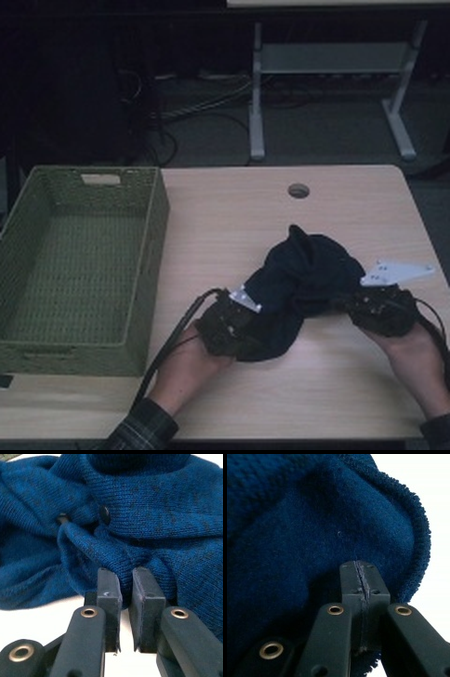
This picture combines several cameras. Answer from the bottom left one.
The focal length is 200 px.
(1) What's the depth of the cardigan at (184, 524) in this frame in centimetres?
Solution: About 10.8 cm
(2) How far does the point at (176, 616) lie from the point of view of this shot in centimetres?
Solution: About 6.9 cm
(3) From where this photo was taken, how far away is the point at (40, 579) in centimetres?
Solution: About 16.0 cm
(4) Kindly provide the distance between the point at (164, 503) and the point at (199, 558). Use centimetres.
Solution: About 3.8 cm
(5) Q: distance between the point at (40, 579) and the cardigan at (184, 524) in centimetres?
Solution: About 11.4 cm
(6) Am I right that the point at (214, 626) is closer to the camera than the point at (154, 616), or not?
Solution: No
